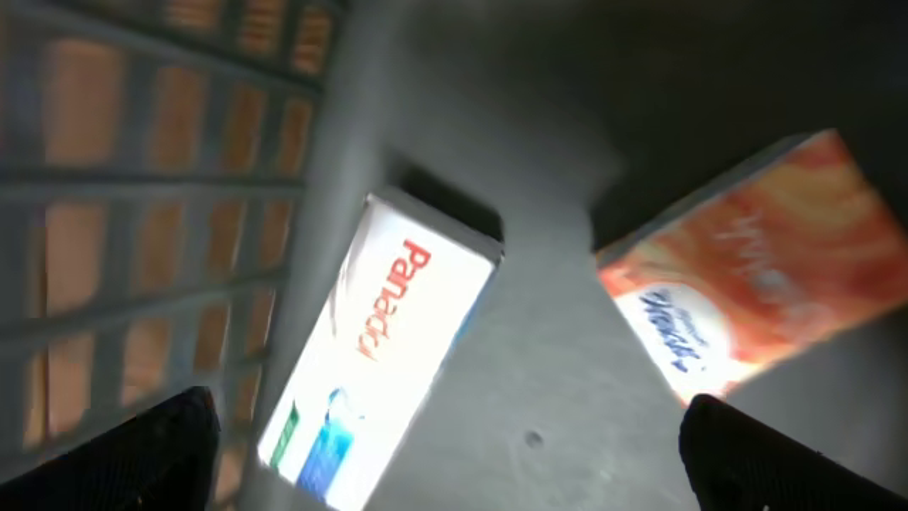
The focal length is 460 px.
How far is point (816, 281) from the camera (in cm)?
12.4
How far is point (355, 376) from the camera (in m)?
0.175
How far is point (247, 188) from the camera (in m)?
0.155
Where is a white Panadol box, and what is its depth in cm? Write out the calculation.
Position in the image: (380, 356)
Edge pixels: (317, 323), (431, 383)
Size in the image = √((431 − 317)² + (383 − 323)²) = 129 px
True size ≈ 5.0 cm
Distance = focal length × true size / size in the image = 460 × 5.0 / 129 = 17.8 cm
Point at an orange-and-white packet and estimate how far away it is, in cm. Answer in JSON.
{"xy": [752, 270], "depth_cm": 12.8}
